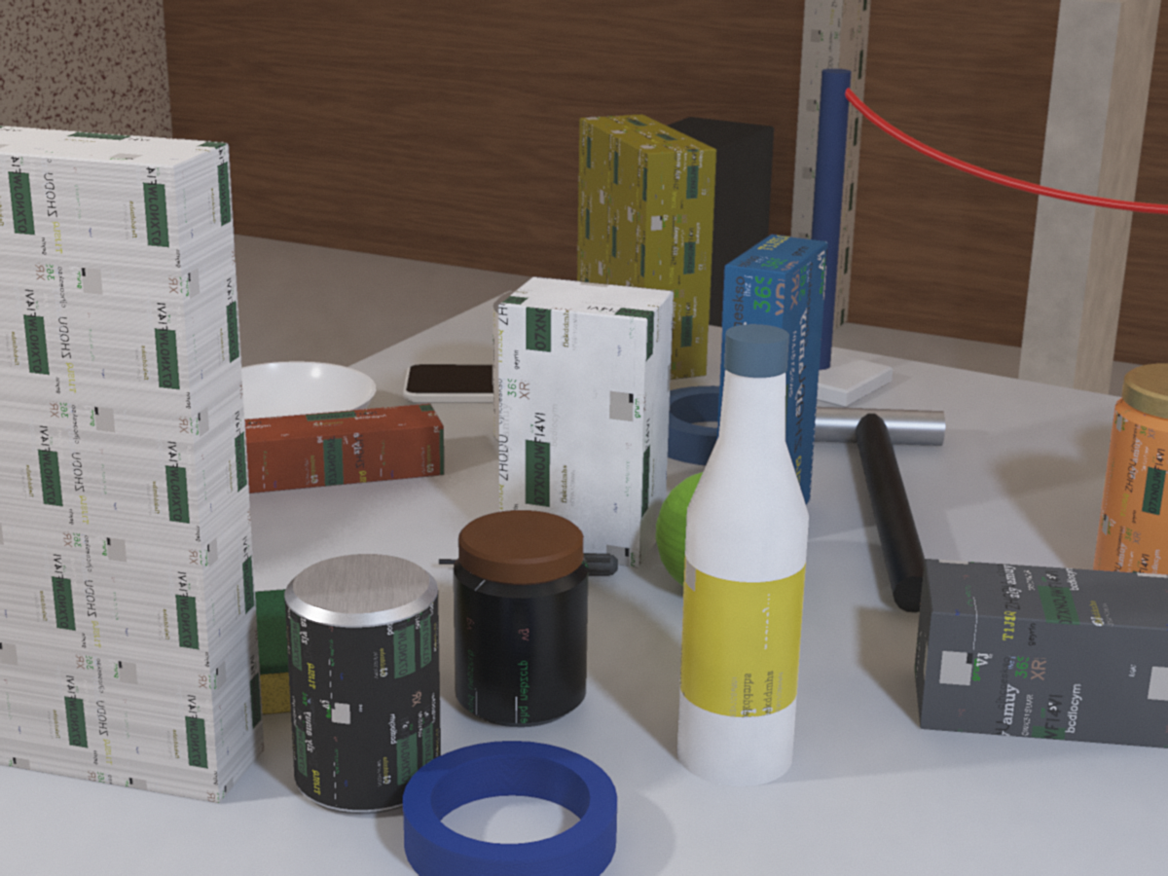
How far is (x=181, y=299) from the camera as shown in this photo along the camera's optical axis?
0.761 m

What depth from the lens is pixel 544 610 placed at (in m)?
0.899

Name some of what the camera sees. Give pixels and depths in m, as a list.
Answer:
- hammer (888,482): 1.187 m

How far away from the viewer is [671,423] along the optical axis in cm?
129.0

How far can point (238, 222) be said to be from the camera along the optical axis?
4.793 m

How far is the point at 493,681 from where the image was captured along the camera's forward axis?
0.914 metres

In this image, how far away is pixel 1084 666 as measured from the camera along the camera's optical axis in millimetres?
906

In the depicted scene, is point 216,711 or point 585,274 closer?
point 216,711

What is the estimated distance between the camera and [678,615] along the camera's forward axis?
105.2 centimetres

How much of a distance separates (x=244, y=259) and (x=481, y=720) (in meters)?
3.788

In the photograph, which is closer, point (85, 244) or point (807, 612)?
point (85, 244)

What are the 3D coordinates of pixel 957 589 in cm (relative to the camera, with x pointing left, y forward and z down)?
(-20.1, 93.2, 8.1)

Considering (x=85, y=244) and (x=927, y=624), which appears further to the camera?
(x=927, y=624)

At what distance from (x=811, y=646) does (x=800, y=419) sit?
0.649 ft

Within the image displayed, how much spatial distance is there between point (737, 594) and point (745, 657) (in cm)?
3.5

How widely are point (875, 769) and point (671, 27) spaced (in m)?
3.382

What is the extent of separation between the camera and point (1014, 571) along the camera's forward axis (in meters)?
0.953

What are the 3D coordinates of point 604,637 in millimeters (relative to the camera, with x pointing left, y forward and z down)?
(-12, 1025, 118)
